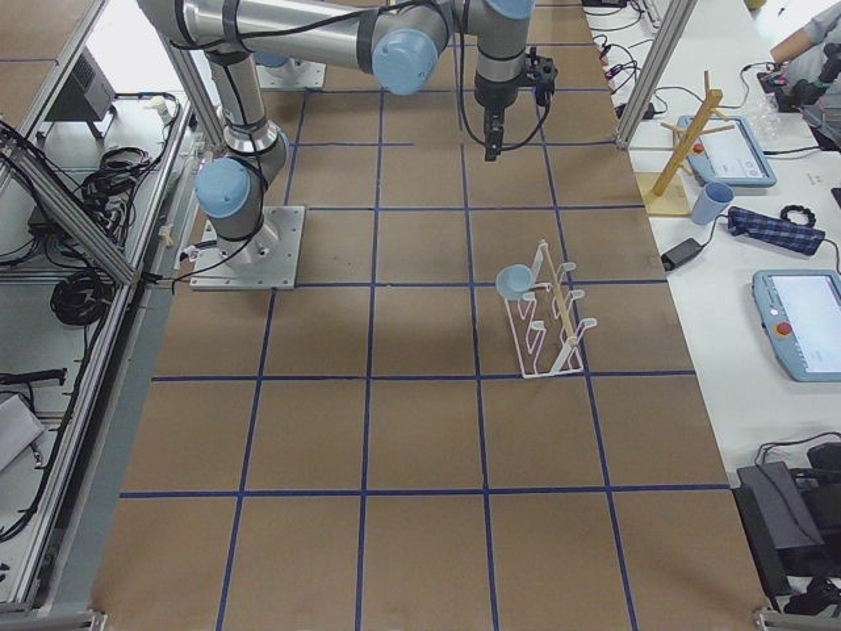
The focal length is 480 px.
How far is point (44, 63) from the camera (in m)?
1.56
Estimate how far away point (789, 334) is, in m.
1.15
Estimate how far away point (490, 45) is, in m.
0.71
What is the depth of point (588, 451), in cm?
97.9
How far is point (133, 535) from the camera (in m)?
0.91
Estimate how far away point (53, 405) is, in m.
1.71
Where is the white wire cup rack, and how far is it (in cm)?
(547, 335), 111.1 cm
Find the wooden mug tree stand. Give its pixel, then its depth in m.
(668, 189), 1.398 m
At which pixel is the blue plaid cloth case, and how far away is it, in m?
(779, 233), 1.303 m
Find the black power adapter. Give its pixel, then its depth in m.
(687, 249), 1.295 m
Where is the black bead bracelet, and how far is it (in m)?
(786, 209), 1.379 m
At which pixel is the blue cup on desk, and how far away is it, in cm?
(714, 197), 129.5 cm
